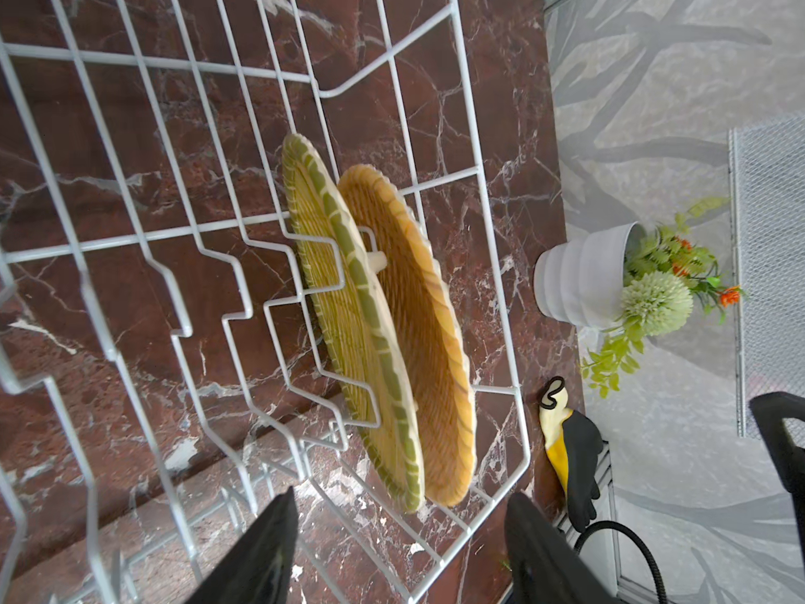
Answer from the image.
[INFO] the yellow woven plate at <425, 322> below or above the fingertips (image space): above
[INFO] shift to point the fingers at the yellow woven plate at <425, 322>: right 0.9 cm and up 2.2 cm
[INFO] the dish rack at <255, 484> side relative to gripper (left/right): left
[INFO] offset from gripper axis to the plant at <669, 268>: right 30.0 cm and down 4.9 cm
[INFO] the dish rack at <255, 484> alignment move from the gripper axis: left 10.0 cm and down 11.9 cm
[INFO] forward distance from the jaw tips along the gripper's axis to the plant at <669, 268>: 30.9 cm
